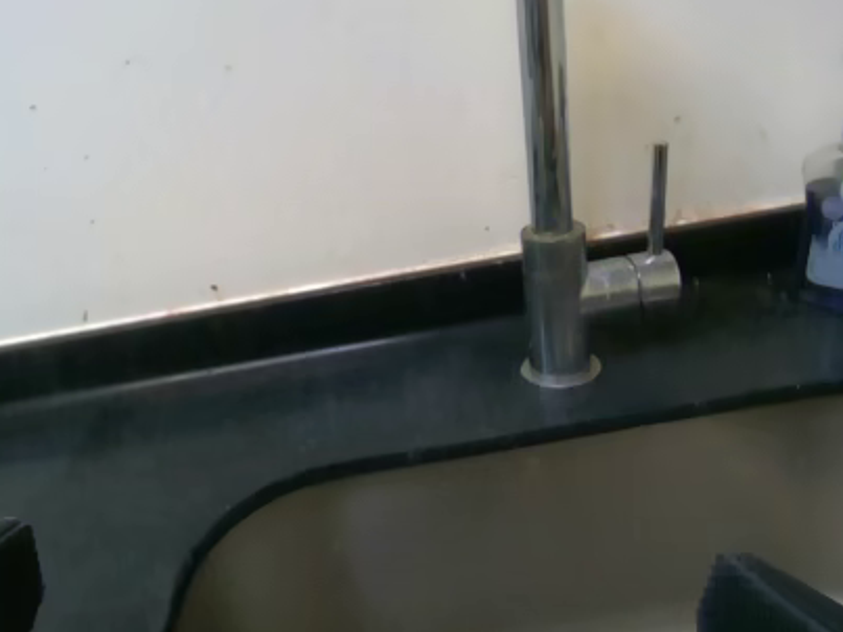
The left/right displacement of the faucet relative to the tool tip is 4 in right.
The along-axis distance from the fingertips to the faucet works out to 11 in.
